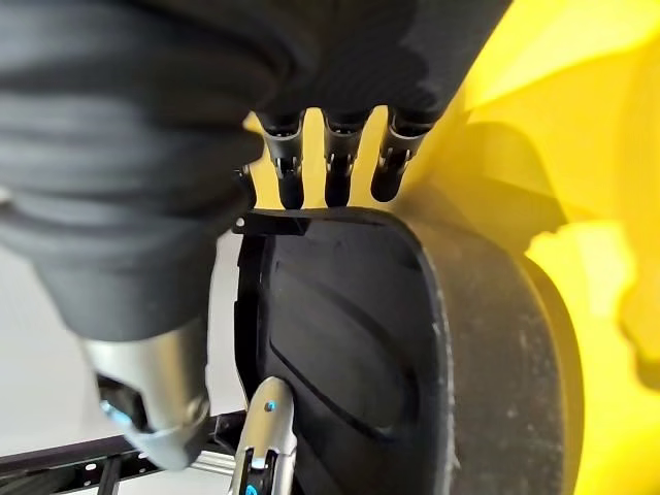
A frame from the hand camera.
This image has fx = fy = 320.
- What depth does the camera see the spot at (609, 228) at? Give it in millimeters. Just the number.
= 111
- More than 200 millimeters between the camera and the spot at (451, 363)? Answer yes or no.
= No
- Which of these is closer to the viewer: the spot at (334, 194) or the spot at (113, 298)?
= spot at (113, 298)
- Estimate the distance between the camera and the spot at (607, 27). Give it in millimeters. Just the number.
= 104
- How far does the spot at (207, 322) lie from the point of view of this shot? Give it in millimeters. Just the number.
= 75
- Distance of the spot at (656, 168) from the lens? Give it in millimeters. Just the number.
= 100
- Could you tell me how far apart the spot at (207, 322) and the spot at (334, 194) really are? Give it in millimeters. Just the number.
= 107
- How far is it from the spot at (656, 168) over to the spot at (609, 228)? Give it in millimeters. Just the number.
= 22
